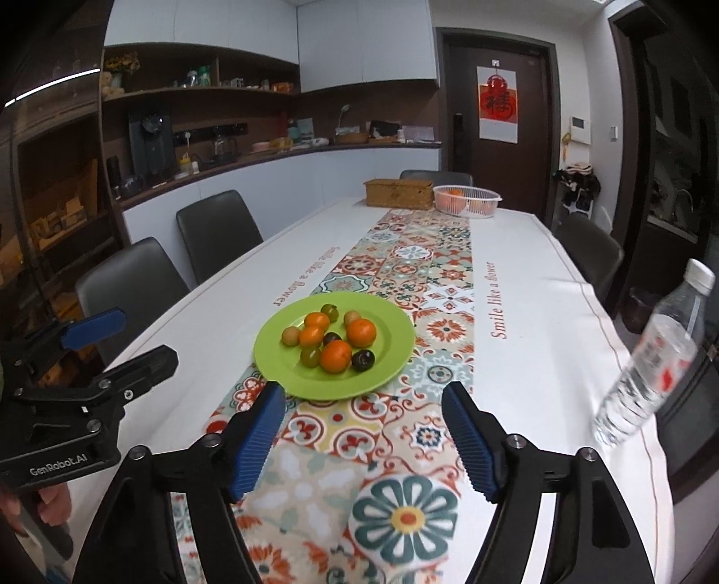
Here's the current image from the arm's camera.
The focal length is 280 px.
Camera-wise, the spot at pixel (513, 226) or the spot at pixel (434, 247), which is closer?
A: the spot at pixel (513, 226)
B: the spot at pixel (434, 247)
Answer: B
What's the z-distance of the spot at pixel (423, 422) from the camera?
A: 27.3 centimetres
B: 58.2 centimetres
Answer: A
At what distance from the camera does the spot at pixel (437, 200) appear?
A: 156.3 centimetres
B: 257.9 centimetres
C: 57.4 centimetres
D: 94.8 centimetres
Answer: D
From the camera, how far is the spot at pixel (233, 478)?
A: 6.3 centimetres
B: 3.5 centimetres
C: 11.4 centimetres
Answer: A
